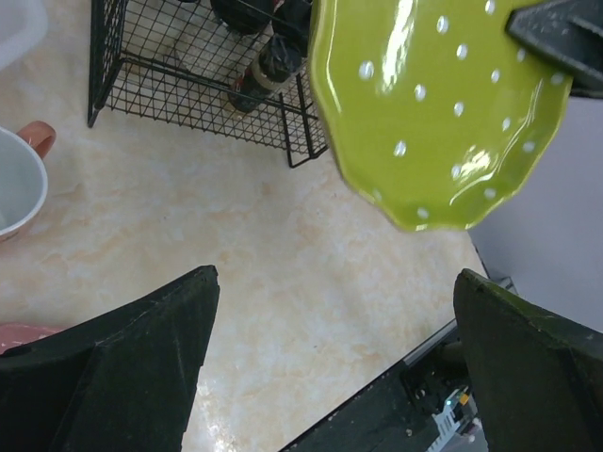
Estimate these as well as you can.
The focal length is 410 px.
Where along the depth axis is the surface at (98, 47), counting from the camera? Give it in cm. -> About 42.7 cm from the camera.
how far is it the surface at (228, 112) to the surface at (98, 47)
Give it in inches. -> Approximately 6.1 in.
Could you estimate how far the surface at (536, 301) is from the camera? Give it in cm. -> Estimated at 78.3 cm.
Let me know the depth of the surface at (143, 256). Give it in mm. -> 407 mm, roughly.
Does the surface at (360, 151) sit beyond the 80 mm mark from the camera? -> yes
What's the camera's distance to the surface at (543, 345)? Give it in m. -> The camera is 0.080 m from the surface at (543, 345).
